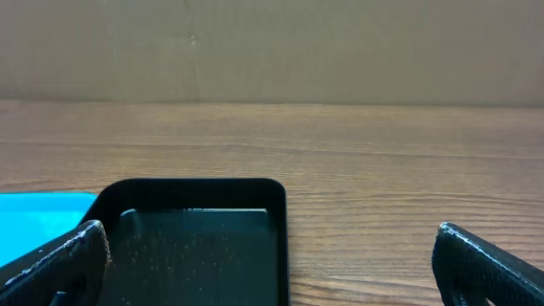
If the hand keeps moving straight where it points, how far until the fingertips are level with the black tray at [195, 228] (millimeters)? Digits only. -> 192
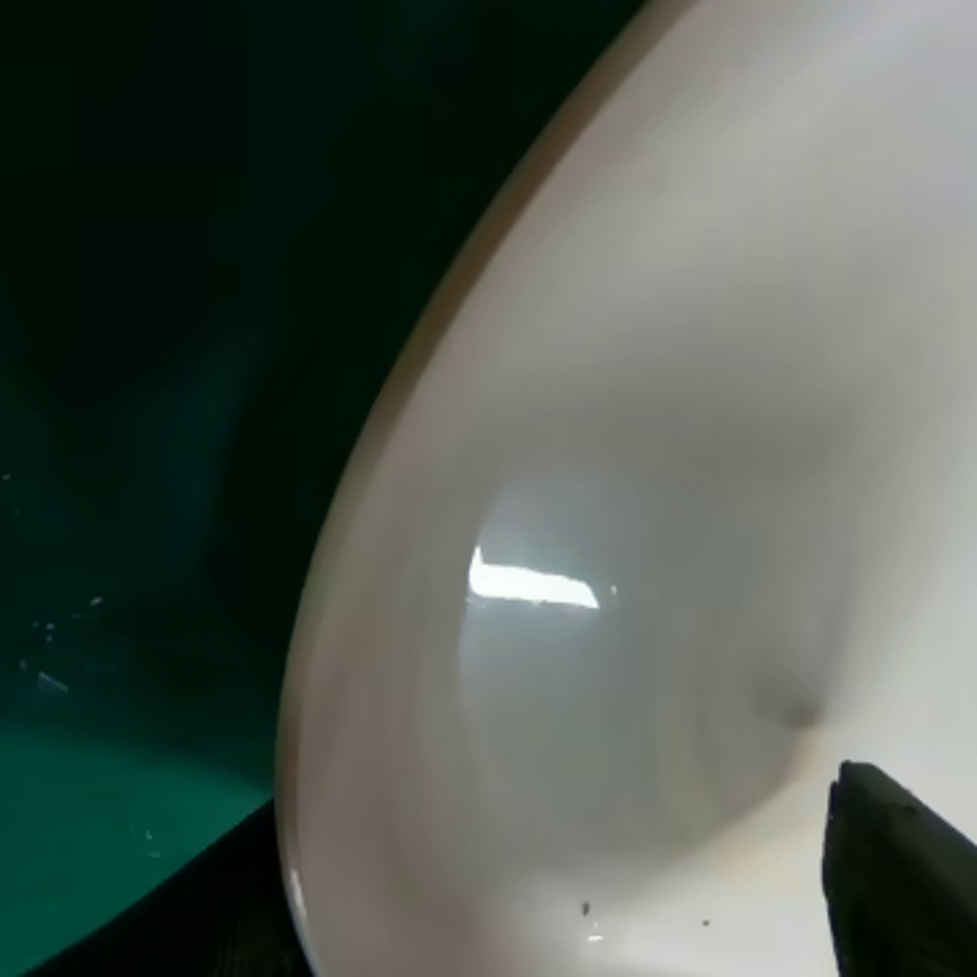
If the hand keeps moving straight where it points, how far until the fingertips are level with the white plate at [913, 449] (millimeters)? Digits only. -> 12
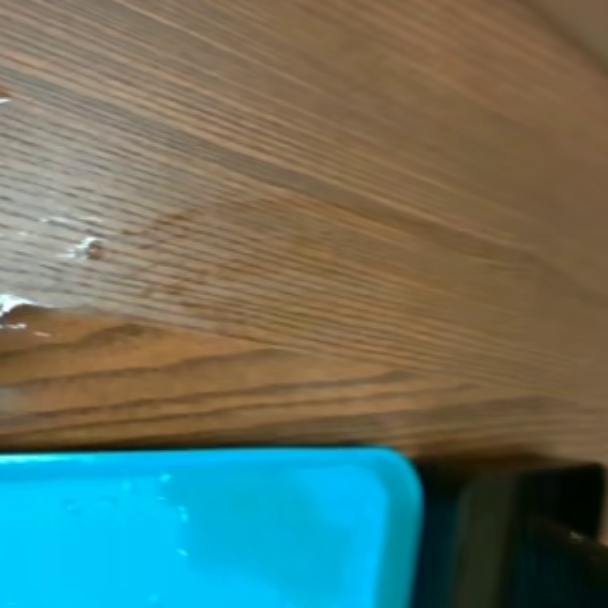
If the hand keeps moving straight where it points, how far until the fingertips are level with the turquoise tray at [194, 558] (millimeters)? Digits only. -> 152
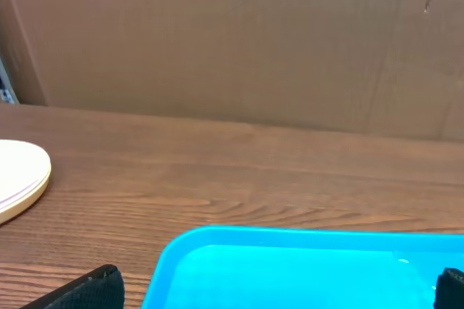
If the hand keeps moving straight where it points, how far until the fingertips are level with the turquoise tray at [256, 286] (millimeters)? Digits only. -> 144
